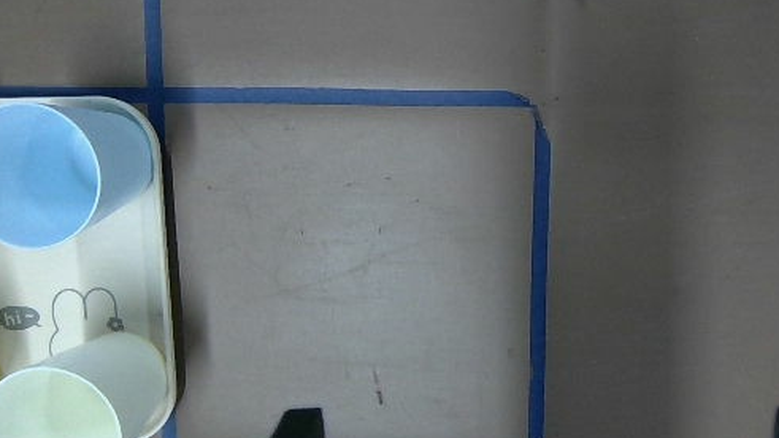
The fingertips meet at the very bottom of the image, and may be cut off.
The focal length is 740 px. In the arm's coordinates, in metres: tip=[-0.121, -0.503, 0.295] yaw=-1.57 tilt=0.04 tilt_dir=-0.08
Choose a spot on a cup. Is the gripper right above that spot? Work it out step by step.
Cup: pixel (67, 416)
Going straight down, the gripper lands at: (521, 214)
Error right in the picture ≈ -0.283 m
Error up in the picture ≈ -0.118 m
Picture right, in the arm's axes = (cos(yaw), sin(yaw)) = (cos(-1.57), sin(-1.57)) = (0.001, -1.000)
Picture up, in the arm's axes = (-sin(yaw), cos(yaw)) = (1.000, 0.001)
Move = error right * picture right + error up * picture up = -0.283 * (0.001, -1.000) + (-0.118) * (1.000, 0.001) = (-0.118, 0.283) m
Target = tip + move = (-0.121, -0.503) + (-0.118, 0.283) = (-0.239, -0.220) m
Distance to move = sqrt((-0.118)^2 + 0.283^2) = 0.307 m
Lined up (within 0.02 m)? 0.307 >= 0.02, so no
